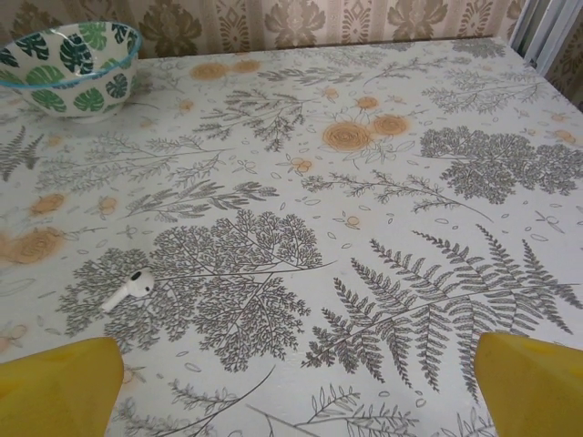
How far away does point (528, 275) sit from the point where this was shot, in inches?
8.2 inches from the camera.
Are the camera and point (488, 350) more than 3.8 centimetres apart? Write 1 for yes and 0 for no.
1
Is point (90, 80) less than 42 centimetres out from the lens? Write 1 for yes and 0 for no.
1
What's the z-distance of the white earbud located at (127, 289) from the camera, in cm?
It's about 19.8 centimetres away.
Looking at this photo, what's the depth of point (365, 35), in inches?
About 16.7 inches from the camera.
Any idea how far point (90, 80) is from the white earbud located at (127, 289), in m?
It comes to 0.175 metres.
